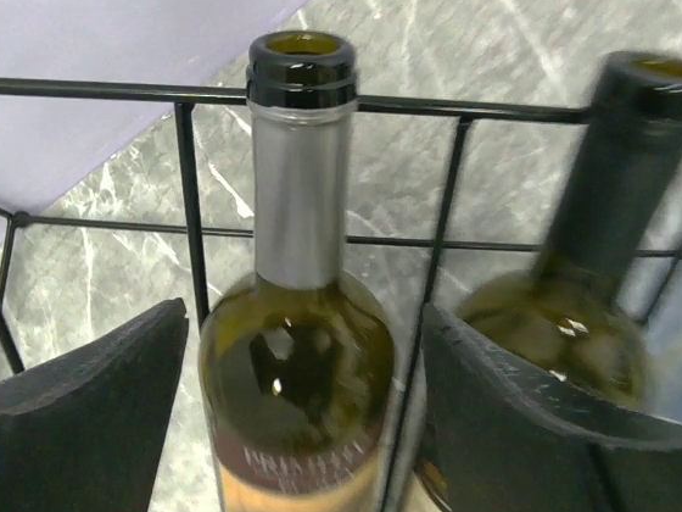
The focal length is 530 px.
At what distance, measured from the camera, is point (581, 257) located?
160 mm

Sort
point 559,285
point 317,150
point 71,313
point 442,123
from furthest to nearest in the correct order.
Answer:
1. point 442,123
2. point 71,313
3. point 559,285
4. point 317,150

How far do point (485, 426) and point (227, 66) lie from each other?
1.139 ft

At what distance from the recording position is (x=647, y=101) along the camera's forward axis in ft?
0.429

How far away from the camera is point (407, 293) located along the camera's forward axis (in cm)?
35.5

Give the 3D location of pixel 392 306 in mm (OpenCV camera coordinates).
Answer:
(34, 34, 354)

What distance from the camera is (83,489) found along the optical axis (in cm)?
8.7

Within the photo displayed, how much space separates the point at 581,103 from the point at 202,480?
366mm

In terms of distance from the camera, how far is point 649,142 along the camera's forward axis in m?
0.135

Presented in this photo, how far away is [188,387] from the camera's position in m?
0.341

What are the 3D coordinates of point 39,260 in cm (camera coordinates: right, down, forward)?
(-20.5, 0.3, 34.9)

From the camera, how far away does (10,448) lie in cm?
6.6

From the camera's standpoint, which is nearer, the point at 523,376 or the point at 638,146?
the point at 523,376

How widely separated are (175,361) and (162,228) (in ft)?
0.716

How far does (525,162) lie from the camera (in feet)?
1.220

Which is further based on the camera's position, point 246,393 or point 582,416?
point 246,393

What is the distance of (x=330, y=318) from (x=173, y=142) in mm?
249
